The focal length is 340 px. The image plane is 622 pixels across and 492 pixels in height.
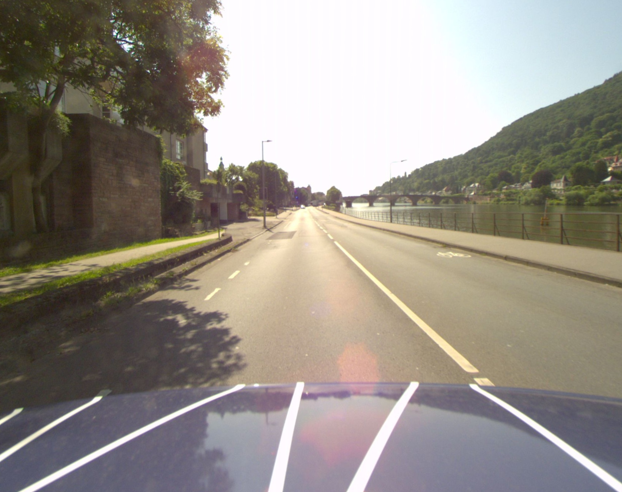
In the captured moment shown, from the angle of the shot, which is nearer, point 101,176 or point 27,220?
point 27,220

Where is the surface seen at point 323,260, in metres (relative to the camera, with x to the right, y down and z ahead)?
(0.38, 0.46, 11.40)

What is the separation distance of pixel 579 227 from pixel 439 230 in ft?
32.8

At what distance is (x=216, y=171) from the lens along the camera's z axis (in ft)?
105

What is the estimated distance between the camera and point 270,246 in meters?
16.4

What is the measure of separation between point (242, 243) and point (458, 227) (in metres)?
12.2

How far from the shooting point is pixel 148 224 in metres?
16.5

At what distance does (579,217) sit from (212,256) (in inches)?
482

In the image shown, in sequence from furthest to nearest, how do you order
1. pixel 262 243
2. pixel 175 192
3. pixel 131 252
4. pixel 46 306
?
pixel 175 192
pixel 262 243
pixel 131 252
pixel 46 306

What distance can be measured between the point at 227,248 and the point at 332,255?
17.2ft

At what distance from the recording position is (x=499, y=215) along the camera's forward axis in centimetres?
1503

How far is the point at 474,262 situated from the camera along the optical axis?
34.5ft

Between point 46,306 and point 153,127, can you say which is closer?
point 46,306

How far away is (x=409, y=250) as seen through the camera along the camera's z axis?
13795 millimetres

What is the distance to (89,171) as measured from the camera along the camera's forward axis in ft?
38.8

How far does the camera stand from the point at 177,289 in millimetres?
7745

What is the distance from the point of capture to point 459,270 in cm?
930

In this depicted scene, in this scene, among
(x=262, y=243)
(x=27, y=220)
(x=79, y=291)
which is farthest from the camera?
(x=262, y=243)

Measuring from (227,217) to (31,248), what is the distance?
30.1 meters

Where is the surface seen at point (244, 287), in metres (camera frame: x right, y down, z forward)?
(-1.55, 0.91, 7.77)

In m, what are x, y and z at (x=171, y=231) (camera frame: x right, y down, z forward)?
(-7.84, -0.83, 18.65)

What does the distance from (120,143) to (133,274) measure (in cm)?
912

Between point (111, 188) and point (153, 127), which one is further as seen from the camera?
point (111, 188)
